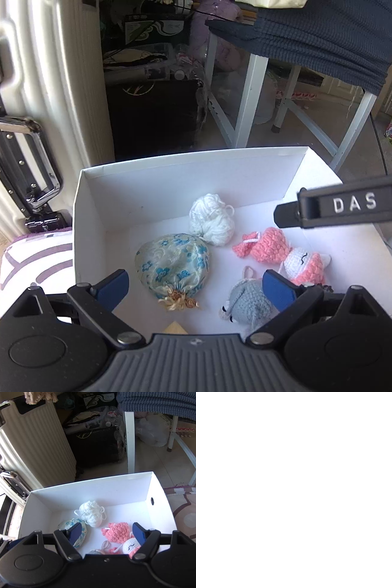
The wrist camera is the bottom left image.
How far is the ribbed cream suitcase at (30,441) from where the picture was taken (m)?
Answer: 0.259
Distance of the white yarn ball at (91,514) relative to the pink crochet toy at (118,532) (m)?
Answer: 0.077
Do you think the white cardboard box at (90,488) or pixel (165,538) is closer to the camera?
Answer: pixel (165,538)
